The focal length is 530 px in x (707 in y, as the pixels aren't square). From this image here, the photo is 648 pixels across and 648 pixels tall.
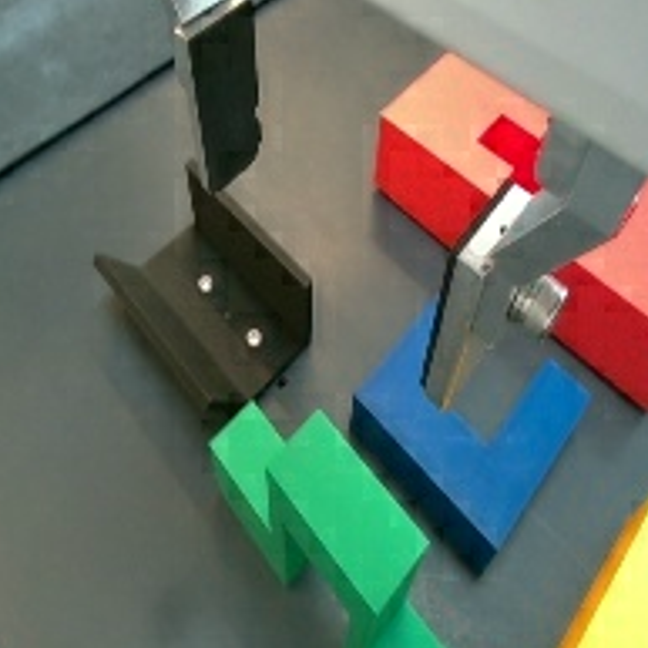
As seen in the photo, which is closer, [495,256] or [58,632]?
[495,256]

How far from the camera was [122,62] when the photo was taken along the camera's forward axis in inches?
18.61

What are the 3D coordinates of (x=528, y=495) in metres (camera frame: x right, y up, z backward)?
(0.109, -0.069, -0.280)

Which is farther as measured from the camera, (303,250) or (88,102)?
(88,102)

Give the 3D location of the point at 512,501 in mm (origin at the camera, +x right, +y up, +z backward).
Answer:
(99, -71, -278)

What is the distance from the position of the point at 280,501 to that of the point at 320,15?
0.447 meters

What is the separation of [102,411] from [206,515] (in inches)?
3.53

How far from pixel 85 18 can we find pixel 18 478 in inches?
12.29

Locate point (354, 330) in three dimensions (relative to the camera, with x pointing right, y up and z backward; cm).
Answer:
(2.1, -0.4, -36.5)

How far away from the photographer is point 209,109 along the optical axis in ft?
0.520

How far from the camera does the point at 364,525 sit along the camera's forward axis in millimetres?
197

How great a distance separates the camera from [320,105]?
1.576 ft

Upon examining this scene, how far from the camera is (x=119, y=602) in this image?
0.896 feet

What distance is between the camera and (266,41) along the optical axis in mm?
525

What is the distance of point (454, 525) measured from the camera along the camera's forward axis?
28.5 centimetres

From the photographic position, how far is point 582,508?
311 millimetres

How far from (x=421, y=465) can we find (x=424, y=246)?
0.158 metres

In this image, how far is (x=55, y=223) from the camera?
1.321ft

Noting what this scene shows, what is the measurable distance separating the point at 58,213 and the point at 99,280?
69 mm

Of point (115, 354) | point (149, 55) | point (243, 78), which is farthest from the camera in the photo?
point (149, 55)

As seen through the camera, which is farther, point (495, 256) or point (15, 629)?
point (15, 629)

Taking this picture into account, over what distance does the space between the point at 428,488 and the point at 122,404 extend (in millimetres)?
194

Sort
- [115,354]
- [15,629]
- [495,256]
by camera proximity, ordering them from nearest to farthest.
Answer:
[495,256] < [15,629] < [115,354]
